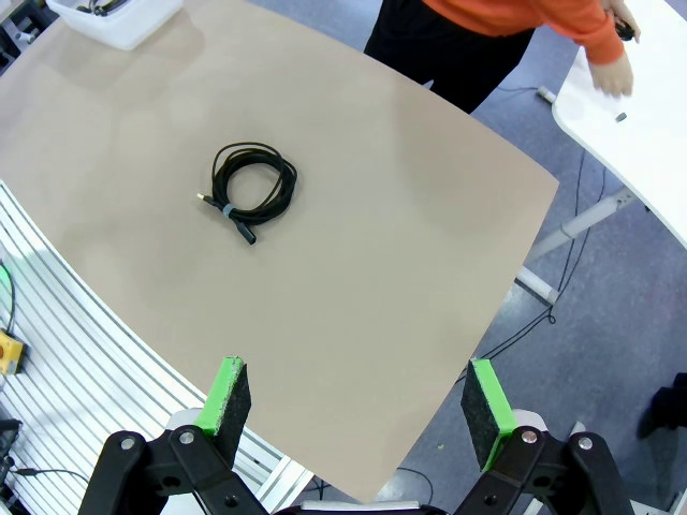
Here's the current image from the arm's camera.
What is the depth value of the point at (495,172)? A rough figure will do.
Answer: Looks like 59 cm.
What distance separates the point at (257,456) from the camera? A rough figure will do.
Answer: Close to 60 cm.
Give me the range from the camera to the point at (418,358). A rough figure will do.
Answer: It's 51 cm away.
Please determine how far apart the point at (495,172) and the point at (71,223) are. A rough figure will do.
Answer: Somewhere around 70 cm.
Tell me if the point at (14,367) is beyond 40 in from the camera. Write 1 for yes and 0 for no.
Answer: 0
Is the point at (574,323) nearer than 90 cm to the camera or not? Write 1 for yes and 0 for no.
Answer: 0
